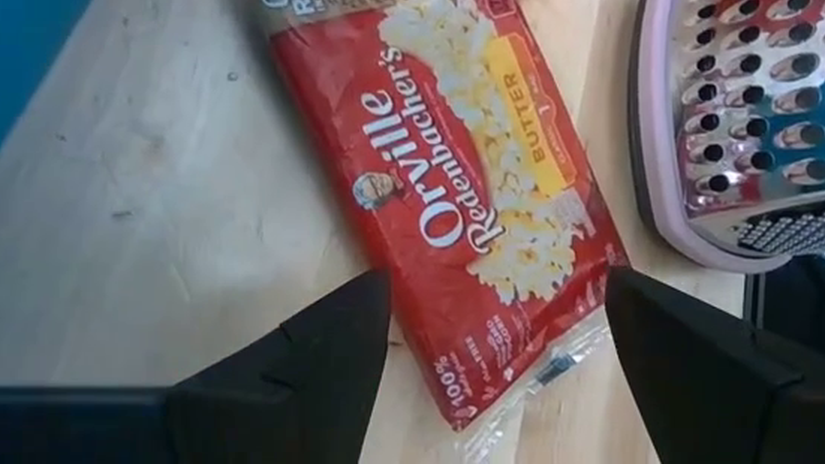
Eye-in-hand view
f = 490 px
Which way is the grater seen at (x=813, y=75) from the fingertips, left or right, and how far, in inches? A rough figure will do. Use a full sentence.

The side-to-side move that centers the gripper on the grater seen at (x=813, y=75) is 5 inches right.

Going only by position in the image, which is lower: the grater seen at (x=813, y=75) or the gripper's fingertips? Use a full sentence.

In the image, the gripper's fingertips appear lower than the grater seen at (x=813, y=75).

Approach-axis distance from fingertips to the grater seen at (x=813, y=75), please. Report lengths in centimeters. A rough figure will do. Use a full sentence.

Depth-wise, along the approach, the grater seen at (x=813, y=75) lies in front of the fingers by 8 centimeters.

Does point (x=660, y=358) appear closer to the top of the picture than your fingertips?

No.

